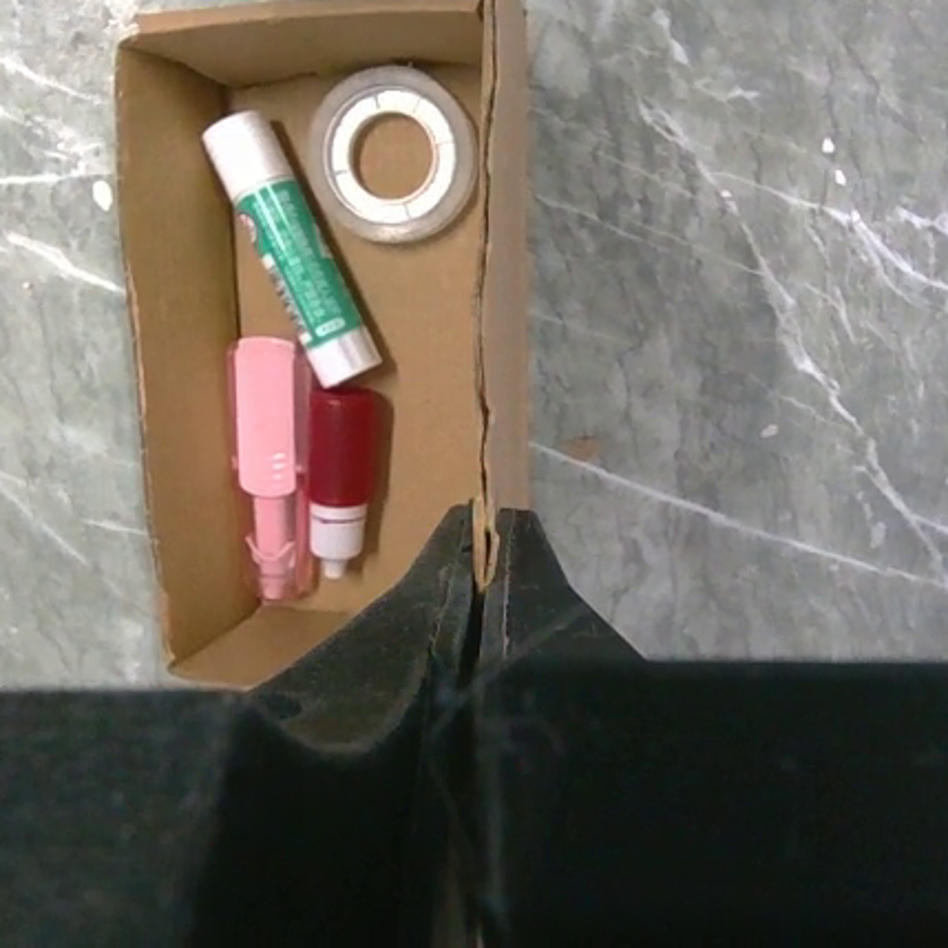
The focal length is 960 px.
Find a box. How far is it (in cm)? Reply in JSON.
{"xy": [213, 62], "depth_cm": 26.7}
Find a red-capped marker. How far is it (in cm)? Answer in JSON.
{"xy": [341, 407], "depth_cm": 28.6}
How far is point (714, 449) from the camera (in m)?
0.322
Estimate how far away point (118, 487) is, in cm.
31.4
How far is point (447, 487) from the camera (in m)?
0.304
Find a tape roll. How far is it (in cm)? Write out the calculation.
Location: (387, 91)
Endpoints: (392, 67), (392, 241)
Size in the image = 241 − 67 = 174 px
Actual size ≈ 4.9 cm
Distance from the camera = focal length × actual size ÷ size in the image = 960 × 4.9 ÷ 174 = 27.0 cm
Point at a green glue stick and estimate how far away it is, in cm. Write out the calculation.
Location: (237, 142)
Endpoints: (228, 116), (353, 376)
Size in the image = √((353 − 228)² + (376 − 116)²) = 288 px
Actual size ≈ 8.2 cm
Distance from the camera = focal length × actual size ÷ size in the image = 960 × 8.2 ÷ 288 = 27.3 cm
